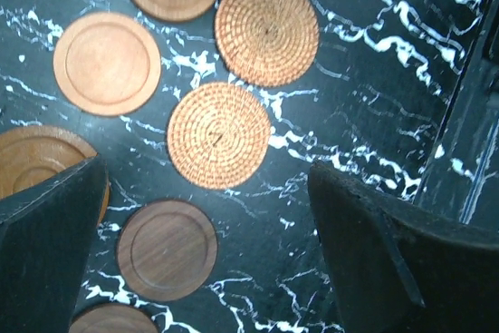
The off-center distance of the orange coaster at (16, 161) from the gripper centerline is 15.2 centimeters to the left.
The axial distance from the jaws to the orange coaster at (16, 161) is 7.5 centimeters.
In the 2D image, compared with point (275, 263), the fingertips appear higher.
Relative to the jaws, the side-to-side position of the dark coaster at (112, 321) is 8.0 centimeters to the left.
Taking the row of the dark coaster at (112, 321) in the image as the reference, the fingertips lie above it.
